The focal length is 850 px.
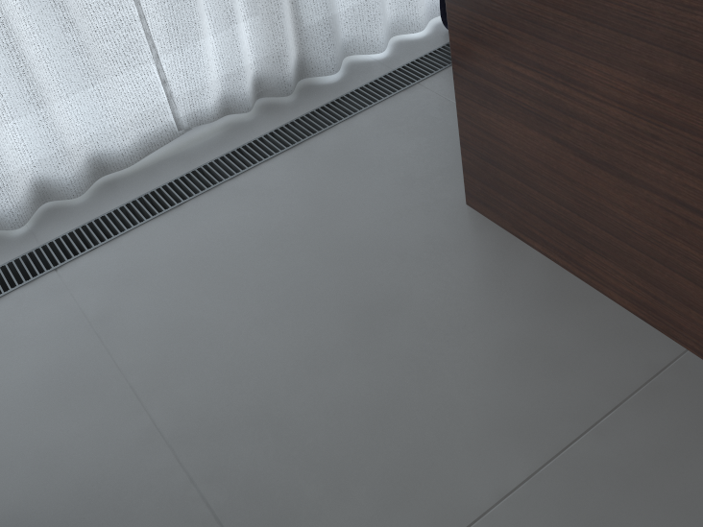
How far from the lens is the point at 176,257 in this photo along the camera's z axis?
1.90 m

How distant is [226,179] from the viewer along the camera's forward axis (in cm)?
209

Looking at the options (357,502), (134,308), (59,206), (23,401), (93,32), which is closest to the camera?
(357,502)

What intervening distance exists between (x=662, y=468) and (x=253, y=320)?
0.79 m

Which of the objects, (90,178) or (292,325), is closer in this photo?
(292,325)

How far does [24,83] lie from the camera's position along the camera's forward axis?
74.6 inches

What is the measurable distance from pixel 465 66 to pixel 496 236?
0.38 meters

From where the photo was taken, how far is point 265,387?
62.4 inches

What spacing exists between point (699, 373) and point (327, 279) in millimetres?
723

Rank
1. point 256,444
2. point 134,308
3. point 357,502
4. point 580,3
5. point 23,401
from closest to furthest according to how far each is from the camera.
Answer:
point 580,3 < point 357,502 < point 256,444 < point 23,401 < point 134,308

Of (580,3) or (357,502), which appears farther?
(357,502)

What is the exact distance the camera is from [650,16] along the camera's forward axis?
3.83ft

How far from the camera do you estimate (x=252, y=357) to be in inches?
64.7

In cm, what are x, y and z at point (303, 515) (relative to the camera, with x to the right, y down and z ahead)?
(-8, 39, 138)

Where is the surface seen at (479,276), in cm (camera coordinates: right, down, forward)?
(26, 3, 170)

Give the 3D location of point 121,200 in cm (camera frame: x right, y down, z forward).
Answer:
(-57, -16, 210)

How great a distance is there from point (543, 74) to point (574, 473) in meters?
0.65

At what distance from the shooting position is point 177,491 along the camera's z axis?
1452 millimetres

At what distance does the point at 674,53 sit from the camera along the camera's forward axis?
117 cm

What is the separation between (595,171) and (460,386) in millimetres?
441

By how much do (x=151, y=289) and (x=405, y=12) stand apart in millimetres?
1164

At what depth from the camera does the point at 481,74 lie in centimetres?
158

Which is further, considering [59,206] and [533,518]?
[59,206]
